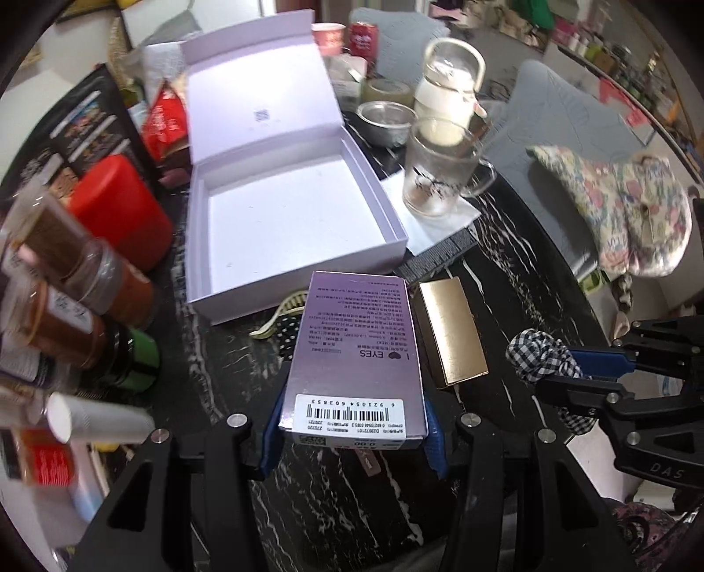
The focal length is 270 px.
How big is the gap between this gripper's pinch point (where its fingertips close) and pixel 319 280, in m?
0.046

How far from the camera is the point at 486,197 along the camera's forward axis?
13.80 inches

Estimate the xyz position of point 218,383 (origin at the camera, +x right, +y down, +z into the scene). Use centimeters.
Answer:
(-13.7, 8.9, 24.6)

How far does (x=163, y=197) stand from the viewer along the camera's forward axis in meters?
0.352

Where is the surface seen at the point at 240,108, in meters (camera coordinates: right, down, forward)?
(-0.159, -0.271, 0.294)

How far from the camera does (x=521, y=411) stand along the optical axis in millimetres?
233

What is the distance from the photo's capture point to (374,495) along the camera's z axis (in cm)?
20.5

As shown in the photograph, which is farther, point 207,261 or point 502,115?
point 502,115

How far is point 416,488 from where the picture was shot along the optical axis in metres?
0.207

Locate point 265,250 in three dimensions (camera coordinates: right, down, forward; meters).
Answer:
(-0.100, -0.056, 0.304)

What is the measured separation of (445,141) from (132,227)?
390mm

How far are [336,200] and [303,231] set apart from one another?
63 mm

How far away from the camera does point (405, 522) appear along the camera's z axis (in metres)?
0.192

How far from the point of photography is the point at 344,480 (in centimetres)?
21.2

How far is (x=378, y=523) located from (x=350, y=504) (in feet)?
0.118

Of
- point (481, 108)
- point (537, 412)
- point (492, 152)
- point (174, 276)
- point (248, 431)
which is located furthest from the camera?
point (492, 152)

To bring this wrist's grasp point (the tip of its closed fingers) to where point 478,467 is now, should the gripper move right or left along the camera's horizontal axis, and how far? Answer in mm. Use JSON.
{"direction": "right", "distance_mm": 34}

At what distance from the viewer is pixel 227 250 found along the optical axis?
0.304 m

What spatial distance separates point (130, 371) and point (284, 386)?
0.225 m

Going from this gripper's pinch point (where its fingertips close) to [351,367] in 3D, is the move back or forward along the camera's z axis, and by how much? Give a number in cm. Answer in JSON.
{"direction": "back", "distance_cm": 2.9}

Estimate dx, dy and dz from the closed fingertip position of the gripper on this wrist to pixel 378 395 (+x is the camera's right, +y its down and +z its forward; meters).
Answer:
(0.010, 0.001, -0.037)

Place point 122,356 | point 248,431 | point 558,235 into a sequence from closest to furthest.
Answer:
point 248,431 → point 122,356 → point 558,235

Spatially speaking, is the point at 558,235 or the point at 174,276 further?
the point at 558,235

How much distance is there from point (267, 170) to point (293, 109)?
100 millimetres

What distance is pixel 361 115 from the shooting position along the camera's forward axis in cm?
35.6

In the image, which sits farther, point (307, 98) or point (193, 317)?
point (307, 98)

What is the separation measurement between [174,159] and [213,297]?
279mm
